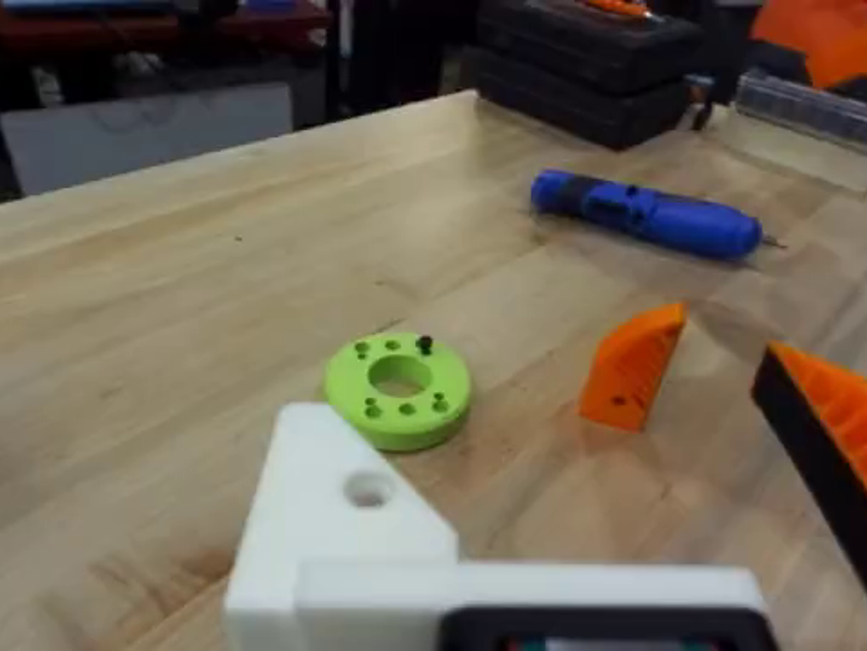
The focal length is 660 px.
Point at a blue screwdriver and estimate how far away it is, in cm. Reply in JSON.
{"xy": [698, 226], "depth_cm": 57.3}
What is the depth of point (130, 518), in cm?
32.3
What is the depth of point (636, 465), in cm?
38.7
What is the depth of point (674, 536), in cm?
35.0
